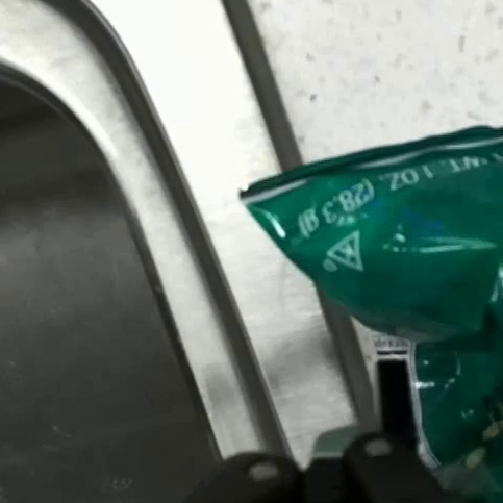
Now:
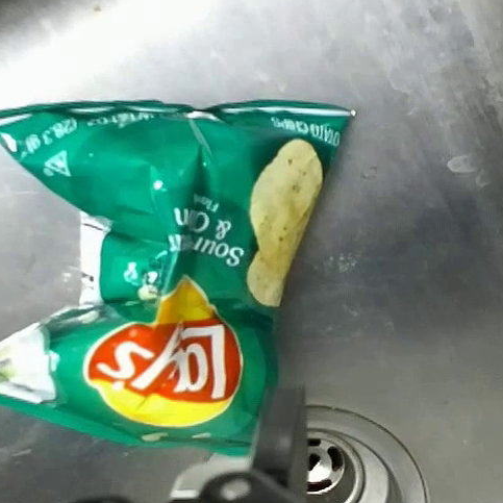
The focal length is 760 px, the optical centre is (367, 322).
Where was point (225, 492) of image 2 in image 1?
on the gripper
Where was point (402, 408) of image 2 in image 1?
out of view
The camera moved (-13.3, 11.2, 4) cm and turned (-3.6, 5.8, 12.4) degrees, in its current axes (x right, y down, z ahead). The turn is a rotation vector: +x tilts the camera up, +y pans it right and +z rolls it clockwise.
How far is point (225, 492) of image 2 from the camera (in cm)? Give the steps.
In image 1: it moves with the camera, so can't triangulate
Estimated depth ≈ 11.1 cm
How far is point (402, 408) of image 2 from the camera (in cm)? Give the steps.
In image 1: out of view, so can't triangulate
Estimated depth ≈ 35.4 cm
